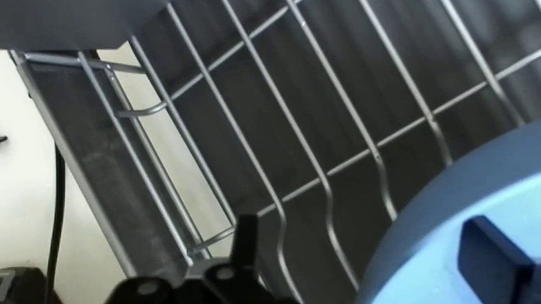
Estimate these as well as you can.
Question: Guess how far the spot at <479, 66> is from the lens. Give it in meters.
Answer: Around 0.213 m

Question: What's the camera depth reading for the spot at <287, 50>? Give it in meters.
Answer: Around 0.255 m

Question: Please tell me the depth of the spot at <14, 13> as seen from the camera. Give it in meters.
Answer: Around 0.199 m

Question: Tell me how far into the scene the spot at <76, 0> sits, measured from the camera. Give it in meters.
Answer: Around 0.216 m

